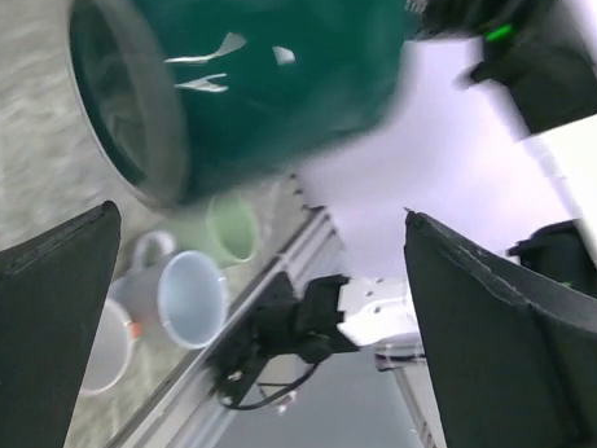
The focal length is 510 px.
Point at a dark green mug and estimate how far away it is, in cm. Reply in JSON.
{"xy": [235, 45], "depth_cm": 12.5}
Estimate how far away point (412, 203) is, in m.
0.832
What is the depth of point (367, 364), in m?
0.887
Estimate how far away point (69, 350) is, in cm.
11.7
